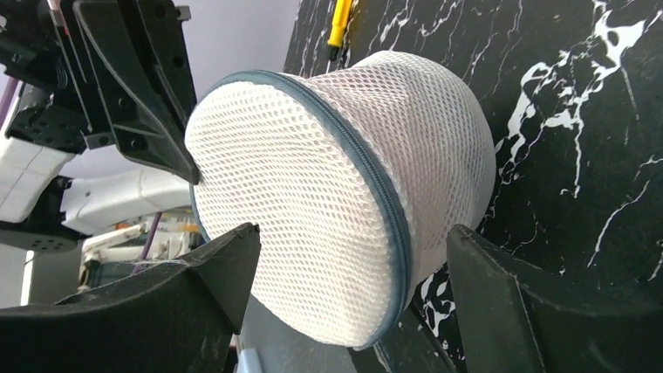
How far must the fingertips go to be at the grey-blue zipper? Measure in metres.

Something like 0.030 m.

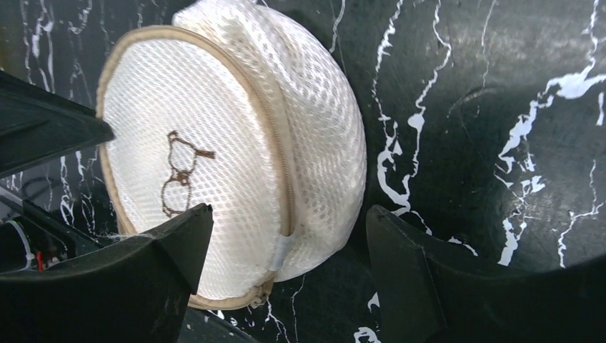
How far must the fingertips go to be at the bag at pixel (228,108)? Measure in metres.

Something like 0.057 m.

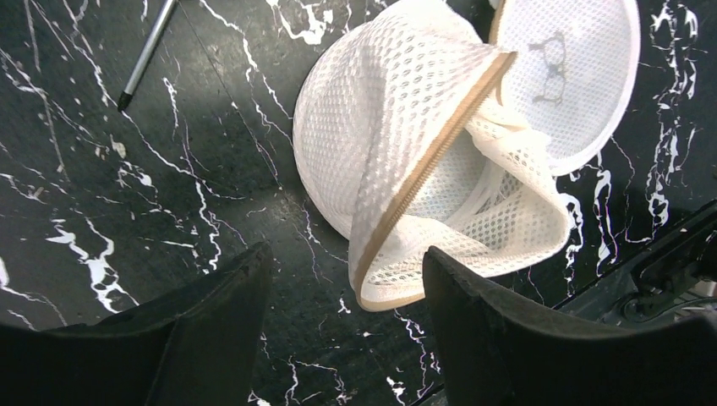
How far must the fingertips go to be at the laundry bag at pixel (422,152)? Measure in metres.

Something like 0.051 m.

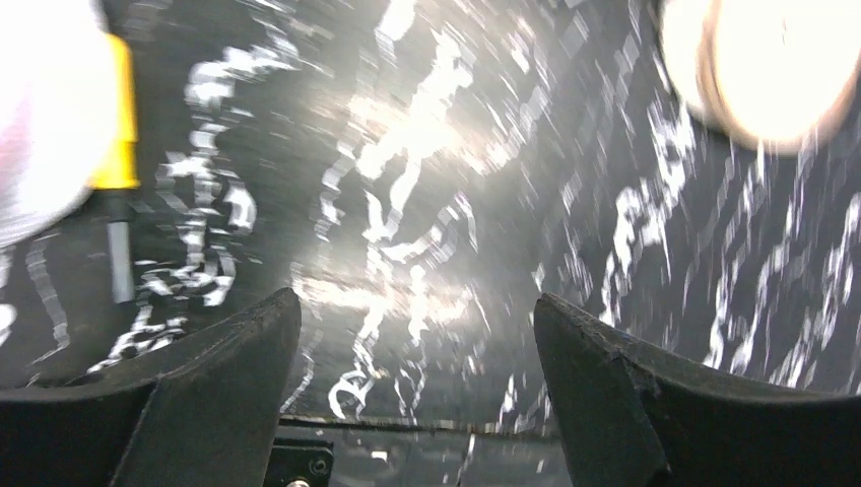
How far must the fingertips go to be at the yellow-and-black screwdriver? Measure in metres.

Something like 0.198 m.

